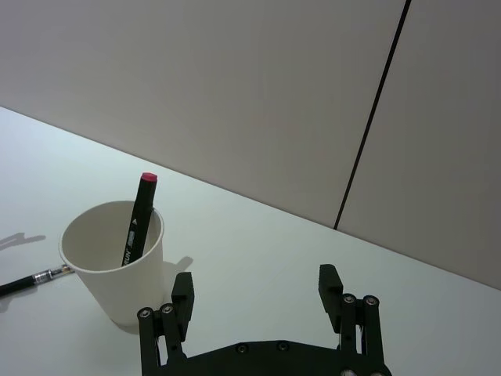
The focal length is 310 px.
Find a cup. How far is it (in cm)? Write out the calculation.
Pixel: (92, 240)
Endpoints: (89, 210), (162, 300)
Size in pixels = √((162 − 89)² + (300 − 210)²) = 116 px
Physical size ≈ 12.3 cm
Distance = focal length × physical size / size in pixels = 310 × 12.3 / 116 = 32.9 cm
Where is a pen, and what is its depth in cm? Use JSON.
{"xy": [45, 276], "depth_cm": 36.2}
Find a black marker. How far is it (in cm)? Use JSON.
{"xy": [143, 205], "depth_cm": 27.5}
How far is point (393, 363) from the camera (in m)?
0.309
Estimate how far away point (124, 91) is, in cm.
49.8
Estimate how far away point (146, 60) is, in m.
0.439
